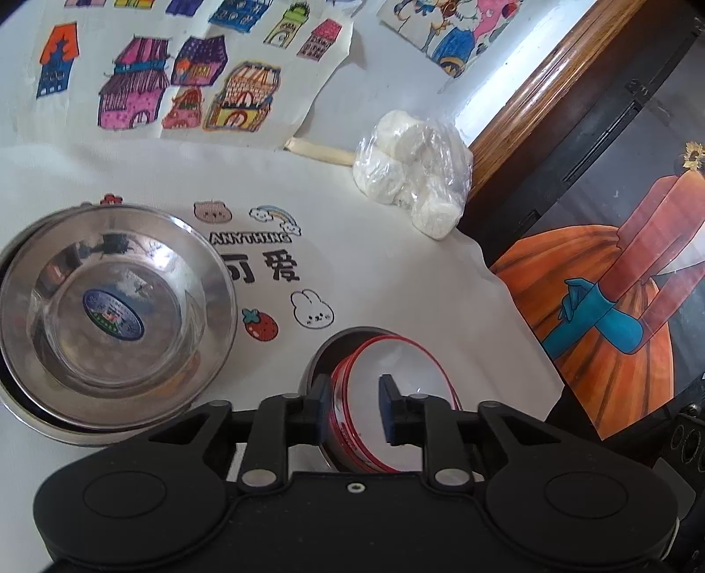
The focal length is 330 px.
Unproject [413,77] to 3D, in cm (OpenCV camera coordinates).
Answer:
(9.4, -37.3, 44.4)

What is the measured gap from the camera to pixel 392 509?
51 millimetres

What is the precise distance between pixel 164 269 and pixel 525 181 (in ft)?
2.707

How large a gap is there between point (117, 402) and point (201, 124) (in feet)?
1.112

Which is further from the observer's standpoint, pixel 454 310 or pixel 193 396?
pixel 454 310

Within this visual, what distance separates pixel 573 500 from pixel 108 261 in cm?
25.6

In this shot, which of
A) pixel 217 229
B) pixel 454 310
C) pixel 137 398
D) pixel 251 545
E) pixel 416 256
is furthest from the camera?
pixel 416 256

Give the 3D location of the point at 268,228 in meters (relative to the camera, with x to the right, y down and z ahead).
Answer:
(-0.088, -0.076, 0.317)

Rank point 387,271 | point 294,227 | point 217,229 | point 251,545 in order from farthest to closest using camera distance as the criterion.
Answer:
point 387,271 → point 294,227 → point 217,229 → point 251,545

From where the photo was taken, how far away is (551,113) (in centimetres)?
54.8

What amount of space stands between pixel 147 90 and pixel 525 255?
854mm

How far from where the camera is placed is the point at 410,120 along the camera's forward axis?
1.353 feet

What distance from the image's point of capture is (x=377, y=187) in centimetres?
47.7

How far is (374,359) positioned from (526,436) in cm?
11.3

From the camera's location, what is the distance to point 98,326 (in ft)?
0.502

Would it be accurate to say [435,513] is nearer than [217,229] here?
Yes

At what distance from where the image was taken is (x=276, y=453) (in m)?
0.068

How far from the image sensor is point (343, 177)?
19.02 inches

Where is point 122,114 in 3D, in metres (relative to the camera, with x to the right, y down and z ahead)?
(-0.255, -0.206, 0.247)

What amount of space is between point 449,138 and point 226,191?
33.6 cm

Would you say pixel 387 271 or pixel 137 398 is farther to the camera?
pixel 387 271

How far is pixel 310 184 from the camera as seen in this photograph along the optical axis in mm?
418

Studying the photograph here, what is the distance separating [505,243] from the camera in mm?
804
